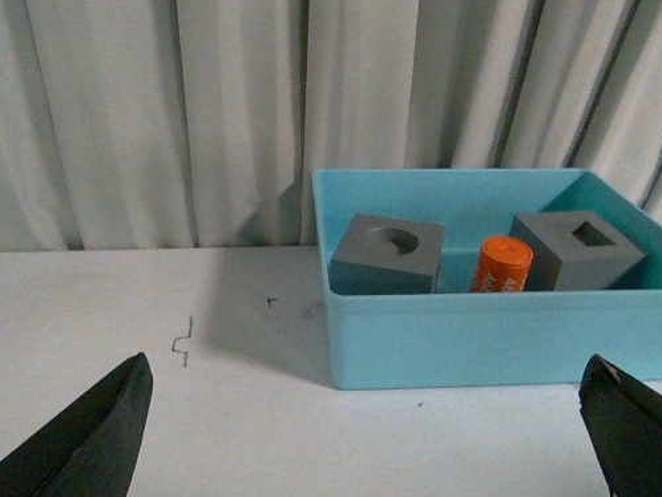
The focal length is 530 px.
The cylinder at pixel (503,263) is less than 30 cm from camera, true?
no
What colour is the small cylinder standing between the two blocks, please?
Orange-red
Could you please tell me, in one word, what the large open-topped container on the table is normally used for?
Storage
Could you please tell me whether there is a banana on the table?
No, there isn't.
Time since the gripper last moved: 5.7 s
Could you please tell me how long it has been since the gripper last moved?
The gripper last moved 5.7 seconds ago.
